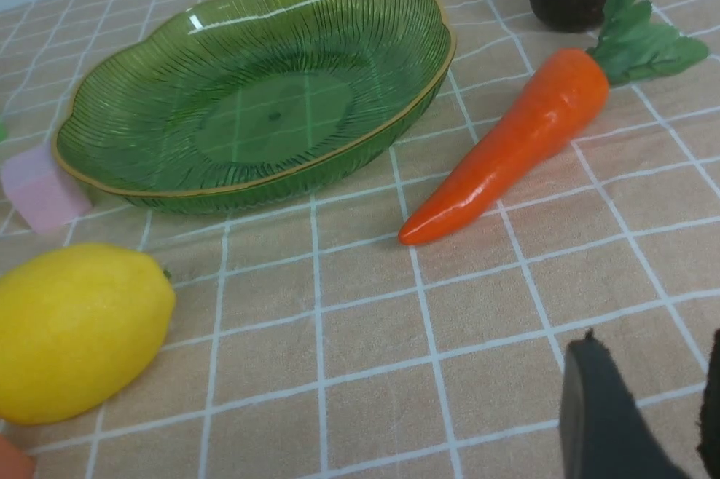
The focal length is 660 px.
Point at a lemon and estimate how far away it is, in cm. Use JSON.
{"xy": [62, 328], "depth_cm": 25.2}
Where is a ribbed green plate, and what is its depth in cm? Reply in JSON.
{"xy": [272, 88], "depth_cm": 47.0}
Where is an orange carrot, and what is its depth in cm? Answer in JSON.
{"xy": [642, 50], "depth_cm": 36.5}
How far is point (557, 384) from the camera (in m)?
0.252
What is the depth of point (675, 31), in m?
0.371
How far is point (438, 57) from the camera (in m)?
0.396
